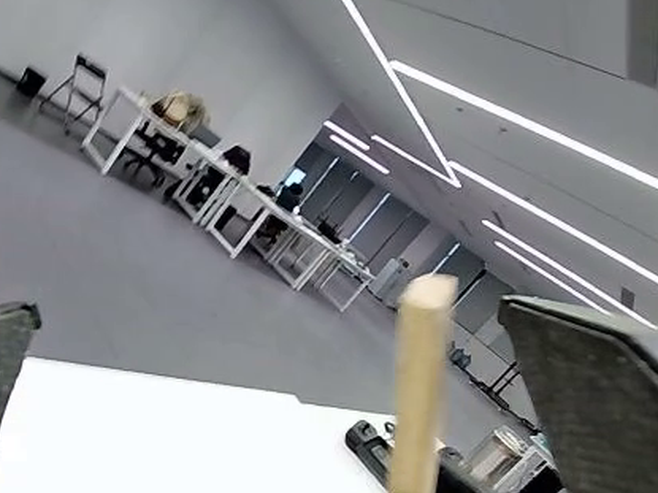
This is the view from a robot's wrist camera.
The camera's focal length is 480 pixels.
Is the surface at (601, 428) further away from the camera than the surface at (422, 458)?
a) Yes b) No
Answer:
b
Which of these two is further from the camera: the surface at (535, 332), the surface at (336, 428)?
a) the surface at (535, 332) b) the surface at (336, 428)
Answer:
b
Camera-to-surface at (170, 400) range?
a) 80.0 cm b) 56.1 cm
Answer:
b
How far from the camera would you say the surface at (354, 468) is?
a) 75.4 cm b) 42.9 cm c) 24.4 cm
Answer:
a
